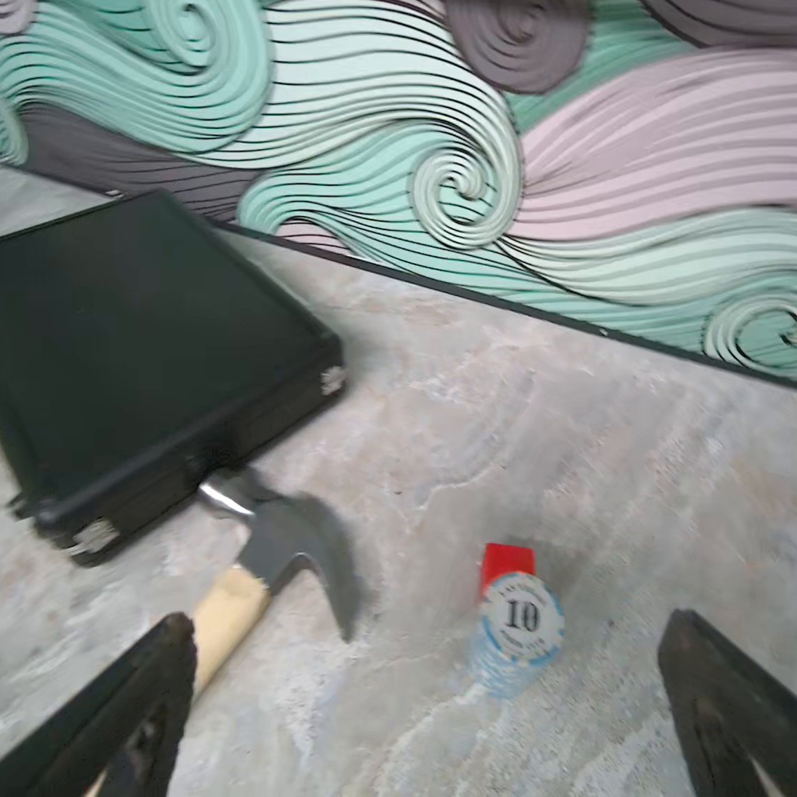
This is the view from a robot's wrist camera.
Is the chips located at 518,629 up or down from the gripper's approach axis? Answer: down
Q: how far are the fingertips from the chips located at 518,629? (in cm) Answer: roughly 16.3 cm
